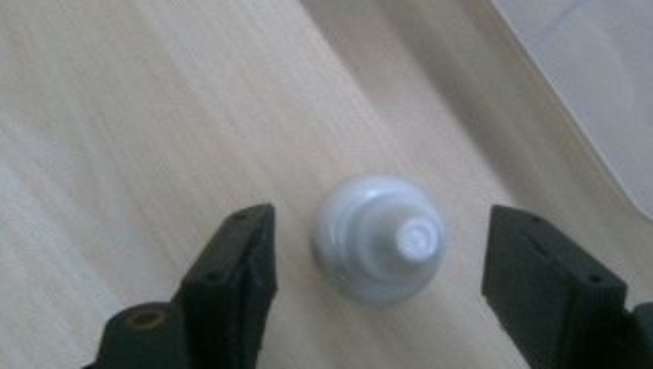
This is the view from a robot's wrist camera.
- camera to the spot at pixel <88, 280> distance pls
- 14.1 centimeters
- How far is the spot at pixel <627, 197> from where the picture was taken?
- 15.3 centimeters
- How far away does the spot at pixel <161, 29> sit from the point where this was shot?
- 15.1 centimeters
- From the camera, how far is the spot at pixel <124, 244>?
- 14.3 centimeters
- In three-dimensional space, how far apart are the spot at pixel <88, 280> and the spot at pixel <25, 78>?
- 6.9 centimeters
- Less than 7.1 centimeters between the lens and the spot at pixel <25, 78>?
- no
